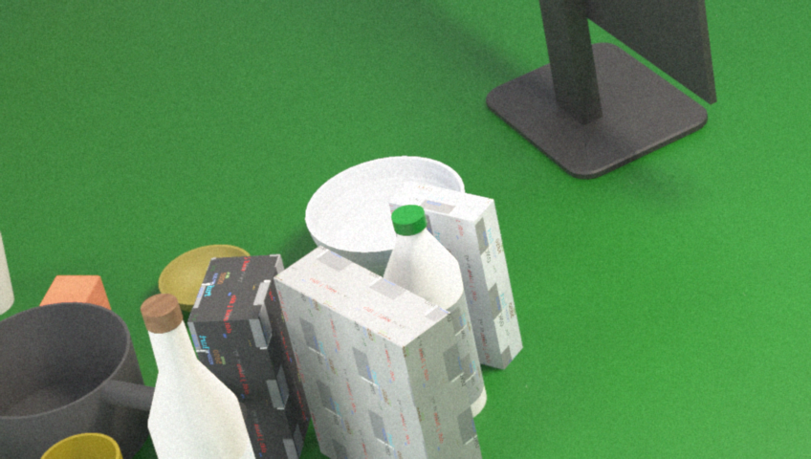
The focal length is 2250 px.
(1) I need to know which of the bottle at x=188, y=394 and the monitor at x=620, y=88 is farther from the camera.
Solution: the monitor
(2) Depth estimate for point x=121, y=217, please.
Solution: 244 cm
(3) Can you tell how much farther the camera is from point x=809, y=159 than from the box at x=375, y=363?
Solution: 41 cm
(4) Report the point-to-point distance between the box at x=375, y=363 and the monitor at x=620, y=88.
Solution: 68 cm
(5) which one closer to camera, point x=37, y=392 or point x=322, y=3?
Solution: point x=37, y=392
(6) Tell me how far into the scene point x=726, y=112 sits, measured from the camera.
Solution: 239 cm
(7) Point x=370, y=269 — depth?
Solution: 221 cm
